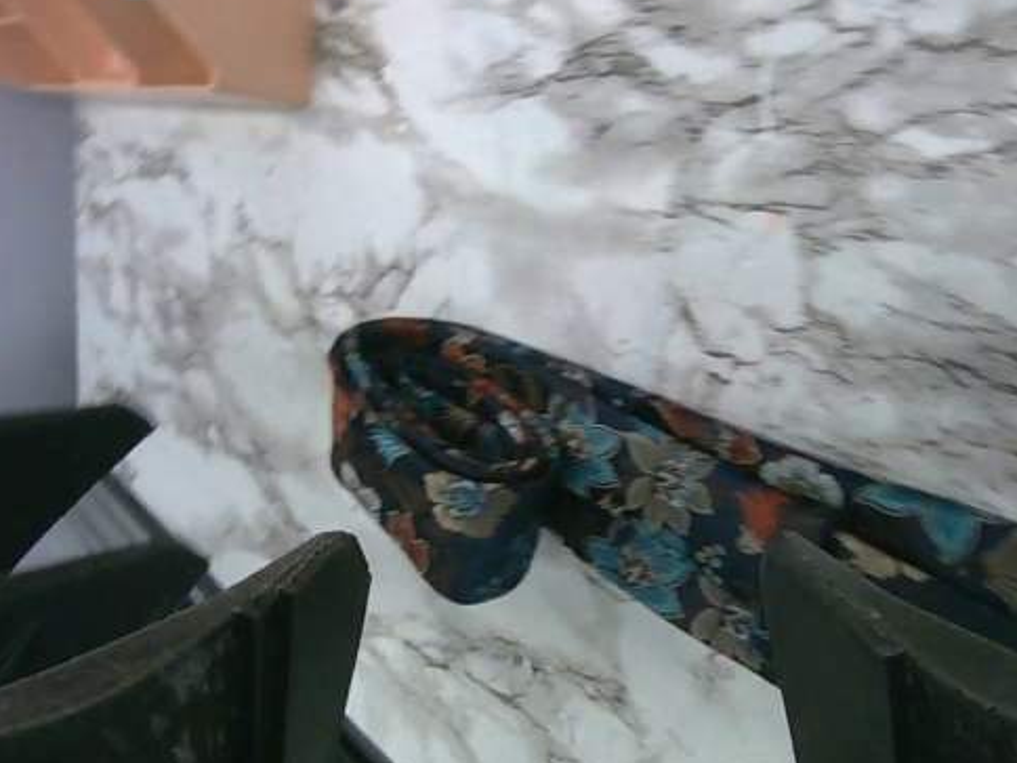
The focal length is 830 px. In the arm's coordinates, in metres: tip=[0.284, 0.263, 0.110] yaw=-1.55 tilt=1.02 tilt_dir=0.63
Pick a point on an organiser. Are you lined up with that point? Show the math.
Organiser: pixel (125, 15)
Where the gripper would land, going straight down: (795, 492)
Gap right in the image ≈ -0.302 m
Gap up in the image ≈ 0.191 m
Image right, in the arm's axes = (cos(yaw), sin(yaw)) = (cos(-1.55), sin(-1.55)) = (0.021, -1.000)
Image up, in the arm's axes = (-sin(yaw), cos(yaw)) = (1.000, 0.021)
Move = gap right × image right + gap up × image up = -0.302 × (0.021, -1.000) + 0.191 × (1.000, 0.021) = (0.185, 0.306) m
Target = tip + move = (0.284, 0.263) + (0.185, 0.306) = (0.469, 0.569) m
Length of the move = √(0.185² + 0.306²) = 0.358 m
Lined up (within 0.02 m)? 0.358 ≥ 0.02, so no
